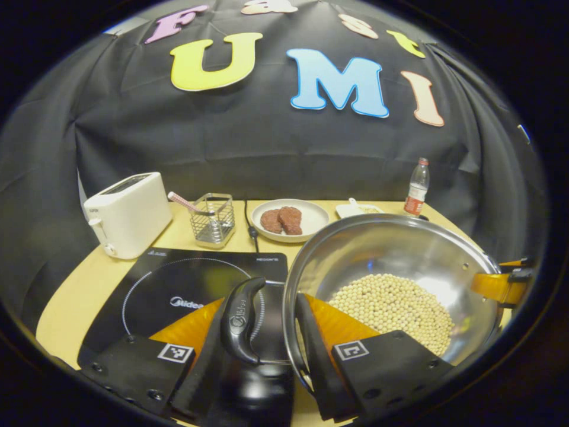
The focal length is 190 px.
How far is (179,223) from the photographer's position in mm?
516

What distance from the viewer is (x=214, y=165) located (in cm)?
61.2

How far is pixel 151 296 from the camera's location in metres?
0.208

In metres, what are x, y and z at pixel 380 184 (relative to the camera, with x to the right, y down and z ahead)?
(0.386, -0.129, 0.682)

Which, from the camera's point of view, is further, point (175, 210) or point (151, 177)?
point (175, 210)

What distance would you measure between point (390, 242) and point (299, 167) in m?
0.477

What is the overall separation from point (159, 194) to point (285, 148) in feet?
1.435

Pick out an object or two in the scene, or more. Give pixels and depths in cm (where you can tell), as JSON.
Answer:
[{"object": "steel pot", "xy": [390, 249], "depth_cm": 23.3}, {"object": "white toaster", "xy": [127, 213], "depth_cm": 31.8}, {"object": "wire basket", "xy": [213, 219]}, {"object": "black induction cooktop", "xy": [165, 290], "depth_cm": 22.4}]

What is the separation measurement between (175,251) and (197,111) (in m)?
0.526

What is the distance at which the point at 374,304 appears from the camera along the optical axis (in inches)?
7.14

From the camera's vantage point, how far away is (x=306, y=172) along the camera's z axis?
0.652 m

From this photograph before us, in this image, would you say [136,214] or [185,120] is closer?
[136,214]

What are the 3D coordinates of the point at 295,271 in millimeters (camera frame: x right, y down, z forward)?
(10, 53, 147)

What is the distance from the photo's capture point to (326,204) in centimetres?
66.1

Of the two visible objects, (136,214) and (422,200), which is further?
(422,200)

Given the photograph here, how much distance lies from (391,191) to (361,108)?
0.392m

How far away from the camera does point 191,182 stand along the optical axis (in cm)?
63.2

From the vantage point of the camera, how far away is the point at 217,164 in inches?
24.09
